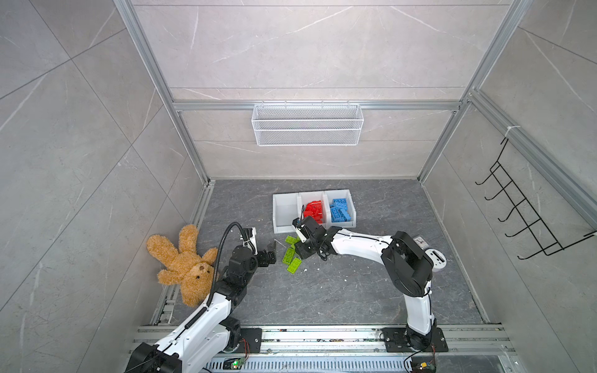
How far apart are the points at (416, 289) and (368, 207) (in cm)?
64.2
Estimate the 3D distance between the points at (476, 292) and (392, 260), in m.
0.68
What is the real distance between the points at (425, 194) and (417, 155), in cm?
22.4
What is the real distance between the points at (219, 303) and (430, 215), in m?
0.98
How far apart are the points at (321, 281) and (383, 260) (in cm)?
42.5
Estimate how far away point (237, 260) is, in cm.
62.5
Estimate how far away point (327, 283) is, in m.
0.88
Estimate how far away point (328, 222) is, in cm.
99.7
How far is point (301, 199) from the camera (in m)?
1.05
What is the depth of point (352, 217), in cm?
101.5
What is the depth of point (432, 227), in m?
1.04
